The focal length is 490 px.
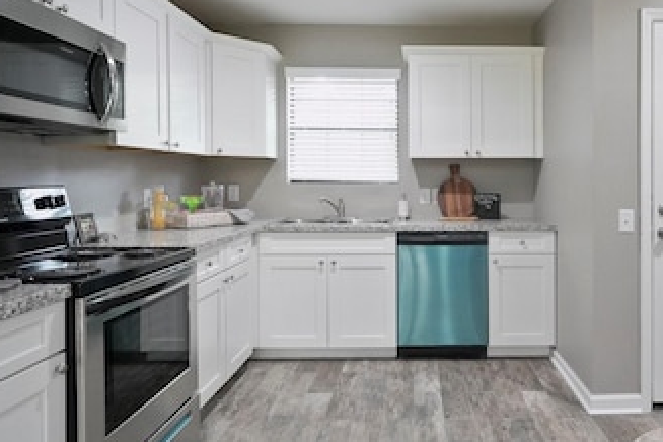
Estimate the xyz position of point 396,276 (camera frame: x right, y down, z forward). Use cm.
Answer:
(49, 38, 352)

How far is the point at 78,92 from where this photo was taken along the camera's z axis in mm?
2223

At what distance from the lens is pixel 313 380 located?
332cm

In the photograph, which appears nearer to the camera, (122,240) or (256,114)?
(122,240)

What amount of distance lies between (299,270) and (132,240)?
43.5 inches

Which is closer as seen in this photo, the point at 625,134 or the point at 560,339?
the point at 625,134

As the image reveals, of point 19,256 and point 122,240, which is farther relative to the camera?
point 122,240

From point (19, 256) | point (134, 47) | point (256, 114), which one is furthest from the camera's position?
point (256, 114)

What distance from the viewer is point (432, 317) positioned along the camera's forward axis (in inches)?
137

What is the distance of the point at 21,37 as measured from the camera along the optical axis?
1.92 m

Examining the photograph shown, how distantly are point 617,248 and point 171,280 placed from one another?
7.27 feet

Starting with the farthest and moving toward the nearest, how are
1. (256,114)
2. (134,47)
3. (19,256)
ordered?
1. (256,114)
2. (134,47)
3. (19,256)

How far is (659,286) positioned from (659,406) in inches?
26.5

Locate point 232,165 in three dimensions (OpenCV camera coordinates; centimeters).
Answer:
(-76, -49, 432)

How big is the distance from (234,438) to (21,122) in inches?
66.7

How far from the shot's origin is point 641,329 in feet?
8.11

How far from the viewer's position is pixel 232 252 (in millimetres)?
3196

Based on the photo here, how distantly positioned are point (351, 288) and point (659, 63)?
2409 millimetres

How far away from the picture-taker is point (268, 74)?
3.92 metres

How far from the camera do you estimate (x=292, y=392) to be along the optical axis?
125 inches

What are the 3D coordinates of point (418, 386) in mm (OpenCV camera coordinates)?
(571, 1007, 3098)

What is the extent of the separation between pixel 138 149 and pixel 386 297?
5.96ft

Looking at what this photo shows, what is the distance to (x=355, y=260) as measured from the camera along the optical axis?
3.55 meters
